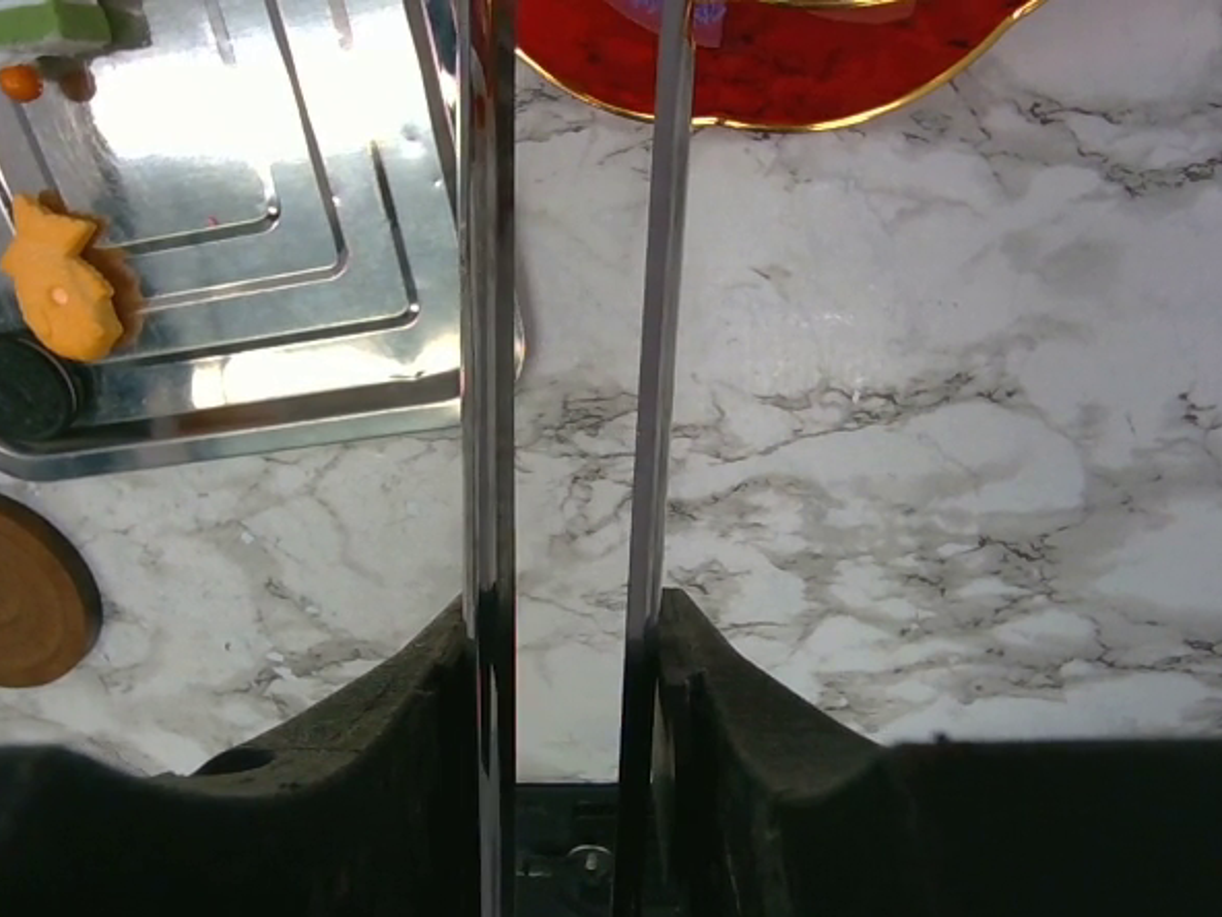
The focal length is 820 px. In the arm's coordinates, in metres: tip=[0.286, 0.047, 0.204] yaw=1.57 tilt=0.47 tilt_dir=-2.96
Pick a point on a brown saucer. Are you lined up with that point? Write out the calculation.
Brown saucer: at (23, 614)
Spot straight below the gripper: (627, 350)
Offset right in the picture ≈ -0.295 m
Offset up in the picture ≈ -0.134 m
Picture right, in the arm's axes = (cos(yaw), sin(yaw)) = (cos(1.57), sin(1.57)) = (0.001, 1.000)
Picture up, in the arm's axes = (-sin(yaw), cos(yaw)) = (-1.000, 0.001)
Move = offset right * picture right + offset up * picture up = -0.295 * (0.001, 1.000) + (-0.134) * (-1.000, 0.001) = (0.134, -0.295) m
Goal = tip + move = (0.286, 0.047) + (0.134, -0.295) = (0.420, -0.248) m
Length of the move = sqrt(0.134^2 + (-0.295)^2) = 0.324 m
Lined up (within 0.02 m)? 0.324 >= 0.02, so no
